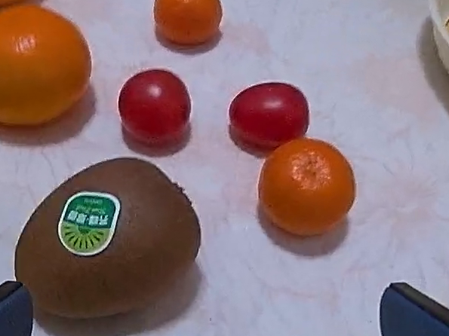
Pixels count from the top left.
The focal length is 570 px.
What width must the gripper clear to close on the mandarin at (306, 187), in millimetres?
About 37 millimetres.
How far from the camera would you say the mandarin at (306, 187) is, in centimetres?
About 20.4 centimetres.
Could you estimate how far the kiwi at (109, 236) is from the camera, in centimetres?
About 16.7 centimetres.
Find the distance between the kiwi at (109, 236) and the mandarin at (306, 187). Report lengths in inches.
About 3.0 inches.
